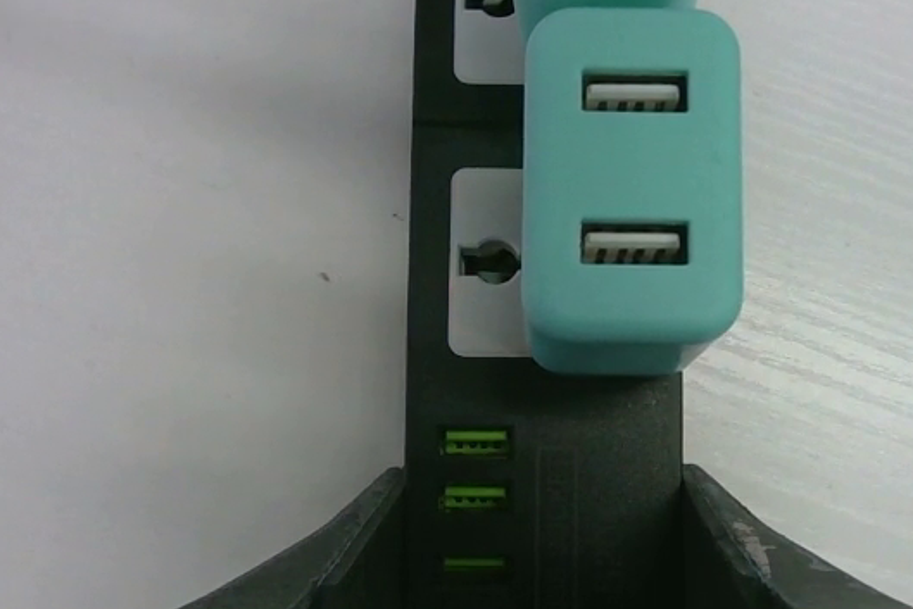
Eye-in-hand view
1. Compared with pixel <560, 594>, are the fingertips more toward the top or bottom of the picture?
Top
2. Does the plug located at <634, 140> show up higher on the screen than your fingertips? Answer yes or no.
Yes
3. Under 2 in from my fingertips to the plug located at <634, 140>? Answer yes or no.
No
